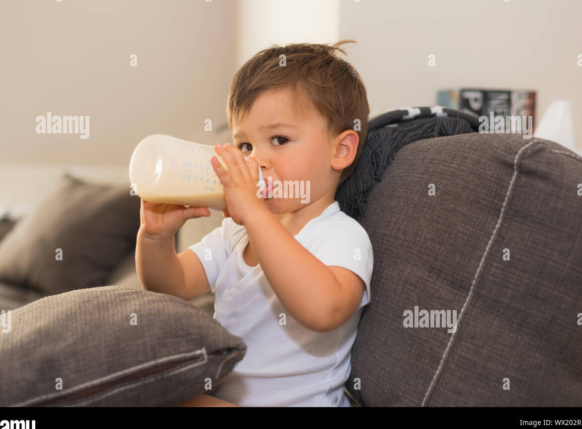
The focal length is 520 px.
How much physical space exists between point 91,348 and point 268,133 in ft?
1.45

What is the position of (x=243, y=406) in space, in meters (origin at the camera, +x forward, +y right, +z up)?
(0.83, -0.08, -0.31)

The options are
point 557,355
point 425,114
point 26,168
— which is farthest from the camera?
point 26,168

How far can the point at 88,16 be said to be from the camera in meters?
2.88

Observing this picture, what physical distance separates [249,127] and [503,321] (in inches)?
19.7

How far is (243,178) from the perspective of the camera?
76 centimetres

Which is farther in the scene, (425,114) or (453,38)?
(453,38)

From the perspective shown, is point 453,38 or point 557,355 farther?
point 453,38

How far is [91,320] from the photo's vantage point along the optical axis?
25.8 inches

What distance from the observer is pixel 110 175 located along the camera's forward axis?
2.49 meters

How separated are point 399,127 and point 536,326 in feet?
1.63

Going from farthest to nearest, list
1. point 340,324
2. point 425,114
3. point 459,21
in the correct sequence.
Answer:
point 459,21 → point 425,114 → point 340,324

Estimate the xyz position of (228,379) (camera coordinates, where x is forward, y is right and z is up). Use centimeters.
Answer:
(91, -11, -29)

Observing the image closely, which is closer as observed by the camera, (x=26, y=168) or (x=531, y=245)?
(x=531, y=245)

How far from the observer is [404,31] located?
206 centimetres

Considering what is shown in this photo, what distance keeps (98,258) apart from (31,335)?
1363 mm

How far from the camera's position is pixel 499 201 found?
697 millimetres

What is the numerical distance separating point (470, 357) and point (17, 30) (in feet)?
9.96

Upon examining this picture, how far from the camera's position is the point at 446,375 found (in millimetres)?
684

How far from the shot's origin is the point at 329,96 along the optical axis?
0.92 meters

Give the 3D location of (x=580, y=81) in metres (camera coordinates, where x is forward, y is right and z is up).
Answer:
(2.48, 1.37, 0.63)

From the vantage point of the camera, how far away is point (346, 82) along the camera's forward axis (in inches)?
38.0

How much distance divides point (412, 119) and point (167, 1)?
2.37 meters
